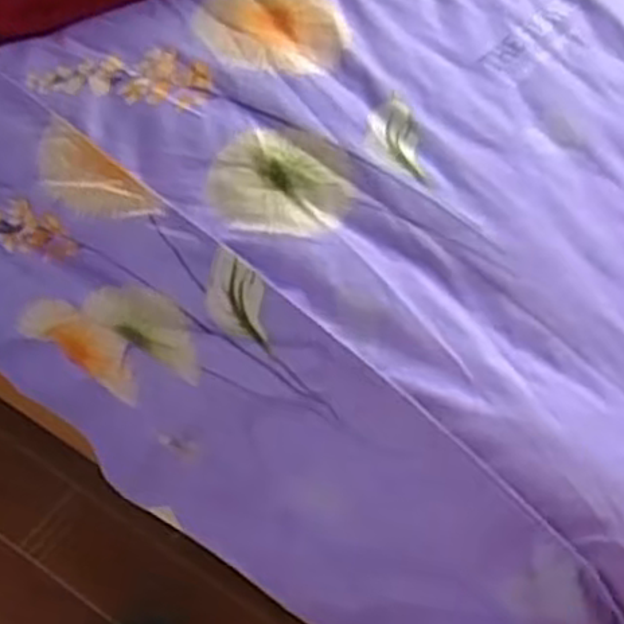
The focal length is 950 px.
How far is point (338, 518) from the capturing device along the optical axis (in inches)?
31.81

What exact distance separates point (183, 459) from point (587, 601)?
14.91 inches

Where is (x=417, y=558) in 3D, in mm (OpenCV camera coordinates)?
(84, 202, 780)

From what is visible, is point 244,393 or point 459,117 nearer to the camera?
point 244,393

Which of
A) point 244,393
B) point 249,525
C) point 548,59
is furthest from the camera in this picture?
point 548,59

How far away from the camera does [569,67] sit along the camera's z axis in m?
1.013

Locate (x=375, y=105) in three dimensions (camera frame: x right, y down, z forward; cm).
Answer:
(5.7, -19.2, 91.4)

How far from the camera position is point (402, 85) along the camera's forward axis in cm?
94.2

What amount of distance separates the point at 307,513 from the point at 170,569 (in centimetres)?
44.9

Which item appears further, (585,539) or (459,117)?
(459,117)

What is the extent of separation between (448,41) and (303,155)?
0.244m

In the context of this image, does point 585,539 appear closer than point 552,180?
Yes

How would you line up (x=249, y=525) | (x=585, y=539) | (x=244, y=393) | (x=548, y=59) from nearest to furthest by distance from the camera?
(x=585, y=539) < (x=244, y=393) < (x=249, y=525) < (x=548, y=59)

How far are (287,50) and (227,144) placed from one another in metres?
0.138

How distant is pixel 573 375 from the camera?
77.8 centimetres

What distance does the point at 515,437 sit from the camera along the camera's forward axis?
728 millimetres

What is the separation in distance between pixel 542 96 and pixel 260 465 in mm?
459

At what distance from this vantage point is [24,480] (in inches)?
50.18

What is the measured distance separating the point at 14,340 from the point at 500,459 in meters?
0.500

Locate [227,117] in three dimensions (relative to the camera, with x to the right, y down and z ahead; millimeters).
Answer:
(-80, -180, 888)

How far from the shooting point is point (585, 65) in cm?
102.2

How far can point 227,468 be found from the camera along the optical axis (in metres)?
0.871

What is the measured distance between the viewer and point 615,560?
0.709 meters
